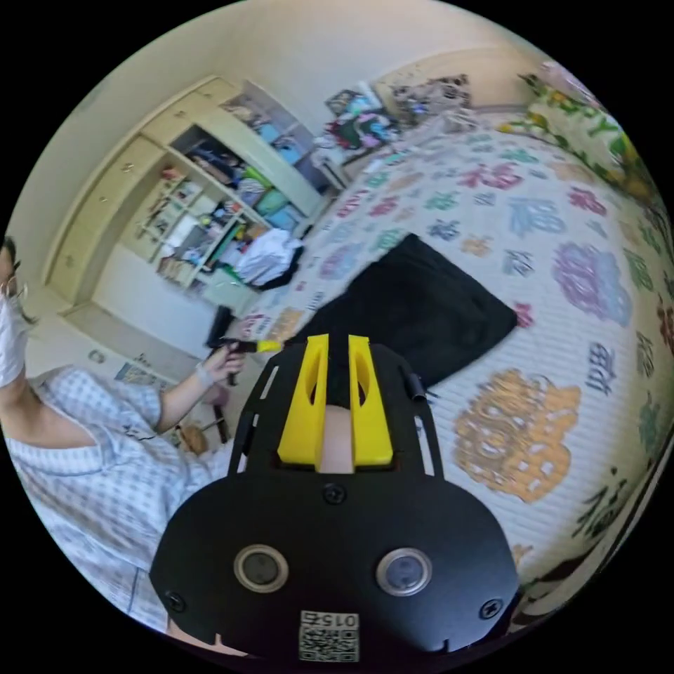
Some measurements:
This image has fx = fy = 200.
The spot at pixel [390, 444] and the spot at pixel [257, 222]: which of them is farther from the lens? the spot at pixel [257, 222]
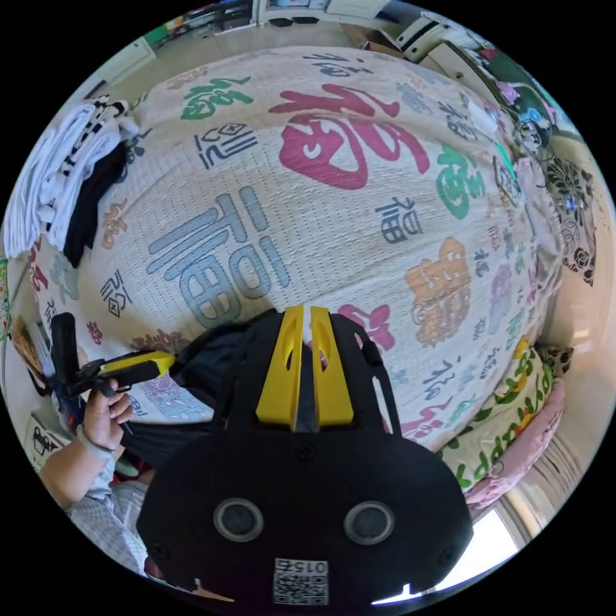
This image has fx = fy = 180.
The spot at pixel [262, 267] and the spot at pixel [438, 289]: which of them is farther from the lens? the spot at pixel [438, 289]
